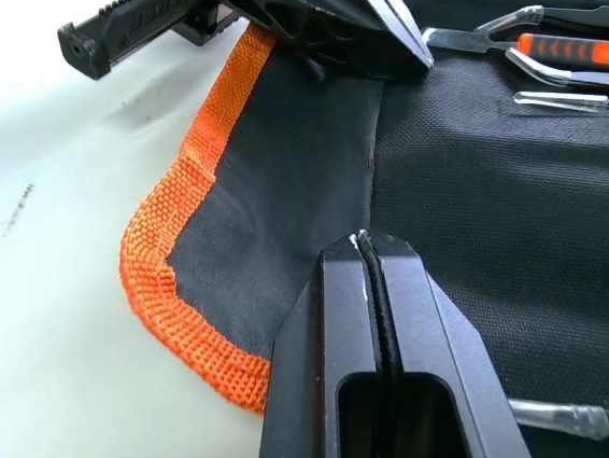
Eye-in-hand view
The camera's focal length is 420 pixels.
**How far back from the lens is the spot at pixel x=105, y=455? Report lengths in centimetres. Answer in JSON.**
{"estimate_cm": 8.6}

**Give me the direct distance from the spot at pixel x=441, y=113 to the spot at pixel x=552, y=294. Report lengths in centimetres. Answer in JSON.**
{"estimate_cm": 6.0}

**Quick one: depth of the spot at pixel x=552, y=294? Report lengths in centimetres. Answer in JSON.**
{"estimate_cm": 9.3}

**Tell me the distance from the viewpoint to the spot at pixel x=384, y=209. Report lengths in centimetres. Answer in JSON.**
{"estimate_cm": 11.1}

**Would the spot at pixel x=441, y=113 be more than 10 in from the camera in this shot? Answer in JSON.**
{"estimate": false}

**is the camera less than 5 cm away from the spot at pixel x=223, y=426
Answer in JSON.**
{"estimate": false}

